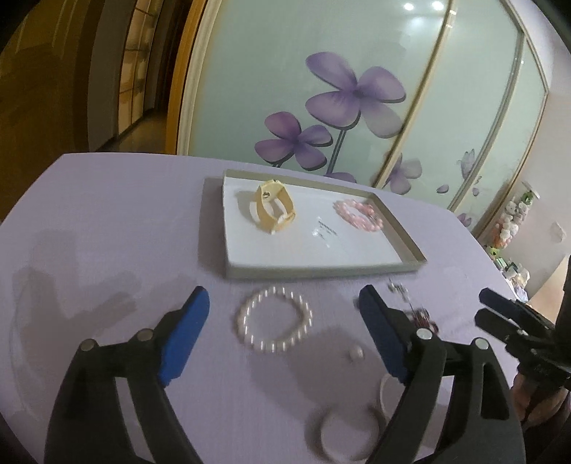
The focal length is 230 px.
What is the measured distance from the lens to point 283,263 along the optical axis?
255mm

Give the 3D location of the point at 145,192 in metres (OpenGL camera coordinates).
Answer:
(-0.202, 0.056, -0.274)

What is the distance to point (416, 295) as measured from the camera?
0.28 metres

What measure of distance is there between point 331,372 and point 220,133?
0.72m

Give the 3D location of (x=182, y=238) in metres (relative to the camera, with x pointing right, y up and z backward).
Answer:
(-0.117, -0.007, -0.238)

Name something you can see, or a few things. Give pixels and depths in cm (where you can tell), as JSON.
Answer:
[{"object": "shallow grey tray", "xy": [322, 270], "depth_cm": 23.5}, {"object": "white pearl bracelet", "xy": [245, 322]}, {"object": "cream watch", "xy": [274, 208]}, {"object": "white bangle", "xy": [344, 431]}, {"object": "pink bead bracelet", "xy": [358, 216]}, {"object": "single pearl", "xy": [356, 353], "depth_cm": 18.7}]

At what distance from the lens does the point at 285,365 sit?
166 millimetres

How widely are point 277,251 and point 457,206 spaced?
1.55 metres

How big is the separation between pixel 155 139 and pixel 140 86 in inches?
37.63

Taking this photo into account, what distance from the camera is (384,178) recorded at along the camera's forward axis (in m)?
0.93

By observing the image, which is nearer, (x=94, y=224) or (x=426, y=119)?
(x=94, y=224)

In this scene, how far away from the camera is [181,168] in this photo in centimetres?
34.7

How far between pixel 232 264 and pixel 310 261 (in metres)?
0.11

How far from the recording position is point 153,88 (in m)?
2.46

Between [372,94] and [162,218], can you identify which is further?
[372,94]

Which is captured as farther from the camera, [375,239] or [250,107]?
[250,107]

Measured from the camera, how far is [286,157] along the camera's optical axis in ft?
2.58

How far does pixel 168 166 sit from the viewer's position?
1.123 feet
